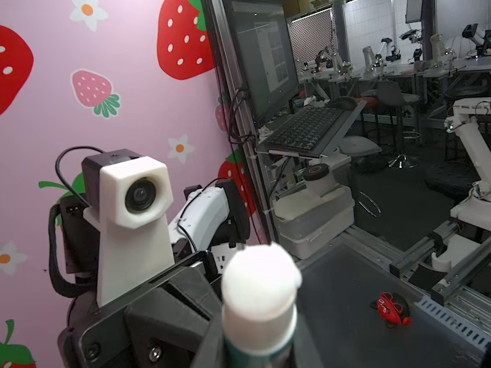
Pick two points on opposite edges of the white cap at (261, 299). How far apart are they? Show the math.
Real size: about 1.6 cm
Opposite edges: (223, 299), (295, 299)
Size in the image = 295 - 223 = 72 px
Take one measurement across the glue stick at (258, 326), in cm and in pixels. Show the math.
Real size: about 1.7 cm
Opposite edges: (222, 326), (295, 326)
Size in the image = 295 - 222 = 73 px
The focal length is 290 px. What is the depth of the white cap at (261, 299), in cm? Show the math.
Depth = focal length * real size / size in the image = 290 * 1.6 / 72 = 6.4 cm
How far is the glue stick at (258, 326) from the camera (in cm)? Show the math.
Depth = focal length * real size / size in the image = 290 * 1.7 / 73 = 6.8 cm
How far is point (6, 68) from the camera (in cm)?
51.4
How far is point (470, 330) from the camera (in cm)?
60.4
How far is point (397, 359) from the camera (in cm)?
58.8
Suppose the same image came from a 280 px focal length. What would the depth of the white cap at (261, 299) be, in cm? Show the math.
Depth = focal length * real size / size in the image = 280 * 1.6 / 72 = 6.2 cm
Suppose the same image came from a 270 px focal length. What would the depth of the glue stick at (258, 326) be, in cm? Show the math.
Depth = focal length * real size / size in the image = 270 * 1.7 / 73 = 6.3 cm
